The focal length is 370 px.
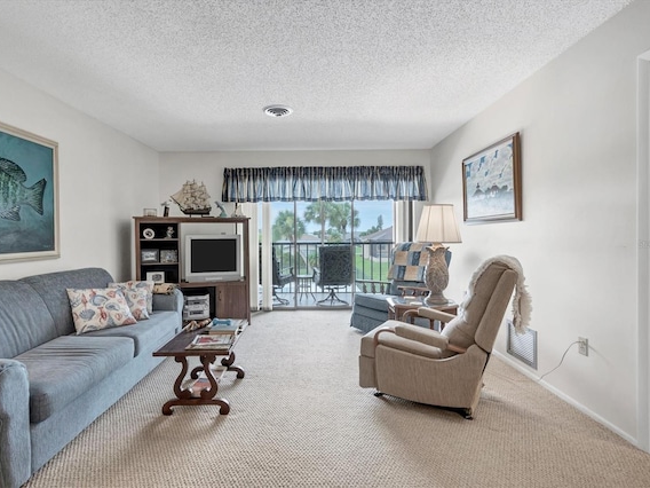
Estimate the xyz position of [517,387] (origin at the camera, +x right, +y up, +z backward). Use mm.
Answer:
(1455, -1086, -2825)

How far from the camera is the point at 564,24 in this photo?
2.21 meters

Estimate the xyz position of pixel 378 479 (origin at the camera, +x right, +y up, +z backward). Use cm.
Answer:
(25, -113, -178)

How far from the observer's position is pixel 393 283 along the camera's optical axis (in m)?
4.41

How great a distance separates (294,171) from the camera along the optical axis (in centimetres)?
520

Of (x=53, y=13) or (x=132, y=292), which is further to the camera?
(x=132, y=292)

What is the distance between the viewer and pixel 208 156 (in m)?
5.22

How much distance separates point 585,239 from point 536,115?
1.09m

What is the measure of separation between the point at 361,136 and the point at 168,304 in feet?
9.71

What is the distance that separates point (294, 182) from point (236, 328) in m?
2.88

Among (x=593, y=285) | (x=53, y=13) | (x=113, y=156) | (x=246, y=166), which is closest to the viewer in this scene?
(x=53, y=13)

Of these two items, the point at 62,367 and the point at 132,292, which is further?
the point at 132,292

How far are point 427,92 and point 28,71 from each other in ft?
10.2

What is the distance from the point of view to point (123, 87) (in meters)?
2.94

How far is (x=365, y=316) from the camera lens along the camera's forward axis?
421 cm

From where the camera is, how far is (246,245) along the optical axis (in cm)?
474

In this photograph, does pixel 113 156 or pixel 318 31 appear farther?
pixel 113 156

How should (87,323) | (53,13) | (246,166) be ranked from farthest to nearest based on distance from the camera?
(246,166) → (87,323) → (53,13)

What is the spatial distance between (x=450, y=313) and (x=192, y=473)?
2.38m

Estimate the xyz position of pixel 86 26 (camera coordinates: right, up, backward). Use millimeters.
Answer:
(-1379, 1253, -2067)

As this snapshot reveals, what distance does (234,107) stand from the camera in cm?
344

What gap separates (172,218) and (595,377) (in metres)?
4.16

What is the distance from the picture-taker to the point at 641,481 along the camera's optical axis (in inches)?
70.1
